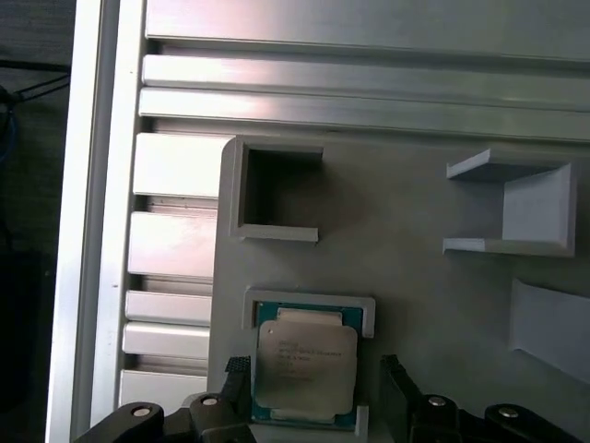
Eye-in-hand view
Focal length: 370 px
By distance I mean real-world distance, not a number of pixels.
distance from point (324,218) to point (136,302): 10.3 centimetres
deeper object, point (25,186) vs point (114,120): point (25,186)
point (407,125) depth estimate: 18.0 centimetres
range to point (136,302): 18.3 centimetres
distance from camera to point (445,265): 17.1 centimetres
